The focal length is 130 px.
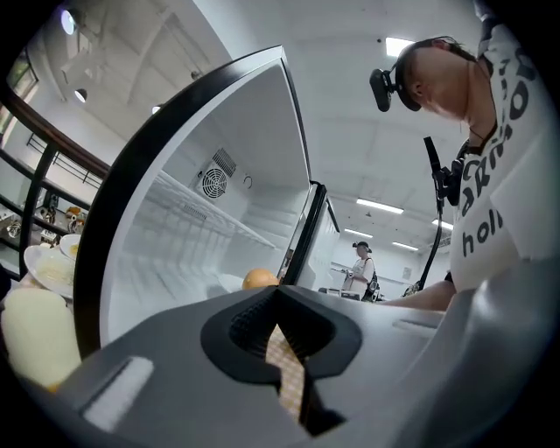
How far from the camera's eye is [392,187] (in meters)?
2.626

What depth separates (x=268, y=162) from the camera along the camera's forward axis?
14.74 inches

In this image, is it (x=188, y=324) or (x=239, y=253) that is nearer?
(x=188, y=324)

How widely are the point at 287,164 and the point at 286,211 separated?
14.9 cm

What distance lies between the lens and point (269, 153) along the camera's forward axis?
33.7 cm

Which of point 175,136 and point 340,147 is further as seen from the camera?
point 340,147

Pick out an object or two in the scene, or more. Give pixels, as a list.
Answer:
- orange food (260, 278)

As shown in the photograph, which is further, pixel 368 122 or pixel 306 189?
pixel 368 122

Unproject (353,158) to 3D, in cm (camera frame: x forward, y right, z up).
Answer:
(249.3, 161.8, 140.3)

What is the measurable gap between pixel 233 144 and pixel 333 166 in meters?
3.222

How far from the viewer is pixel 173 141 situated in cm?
7.5

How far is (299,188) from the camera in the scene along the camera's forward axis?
45.0 centimetres

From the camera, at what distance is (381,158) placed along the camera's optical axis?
2149 millimetres

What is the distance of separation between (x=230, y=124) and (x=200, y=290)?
1.309ft

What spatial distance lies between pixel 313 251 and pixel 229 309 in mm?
397

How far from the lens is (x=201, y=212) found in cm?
32.8

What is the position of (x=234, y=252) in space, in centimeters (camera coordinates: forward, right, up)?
(44.0, -15.9, -10.3)

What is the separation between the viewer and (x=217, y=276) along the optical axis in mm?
404
